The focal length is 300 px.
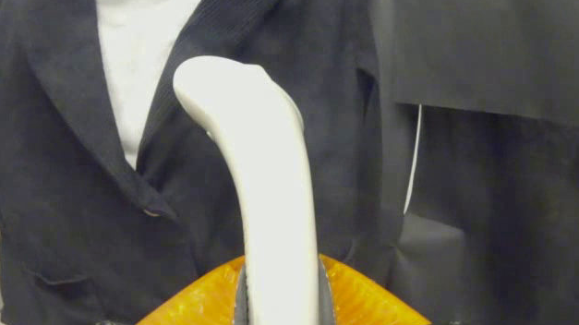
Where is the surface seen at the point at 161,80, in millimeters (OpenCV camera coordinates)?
(-96, -68, 199)

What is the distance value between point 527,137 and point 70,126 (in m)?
0.71

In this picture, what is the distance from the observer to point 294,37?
0.763 feet

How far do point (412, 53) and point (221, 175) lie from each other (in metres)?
0.68

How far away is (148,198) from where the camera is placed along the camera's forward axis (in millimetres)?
205

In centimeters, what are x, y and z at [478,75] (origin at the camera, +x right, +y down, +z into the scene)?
(40.1, -20.1, 50.8)

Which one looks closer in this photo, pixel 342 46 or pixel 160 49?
pixel 160 49

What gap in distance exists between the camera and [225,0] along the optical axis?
19.5 cm

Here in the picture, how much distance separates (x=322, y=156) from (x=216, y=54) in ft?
0.43

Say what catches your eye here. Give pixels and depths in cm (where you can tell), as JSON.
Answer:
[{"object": "jacket", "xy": [76, 172], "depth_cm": 19.0}, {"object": "garment steamer", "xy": [266, 210]}, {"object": "white garment", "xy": [141, 53], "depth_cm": 19.9}]

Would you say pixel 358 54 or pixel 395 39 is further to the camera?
pixel 395 39

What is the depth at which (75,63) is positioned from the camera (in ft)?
0.54

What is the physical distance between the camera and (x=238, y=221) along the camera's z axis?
0.24 metres

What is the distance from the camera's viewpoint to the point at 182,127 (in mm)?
217

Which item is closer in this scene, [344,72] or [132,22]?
[132,22]

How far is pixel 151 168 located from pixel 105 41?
0.13 metres

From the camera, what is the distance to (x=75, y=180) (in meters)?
0.19

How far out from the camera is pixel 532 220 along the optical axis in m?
0.48
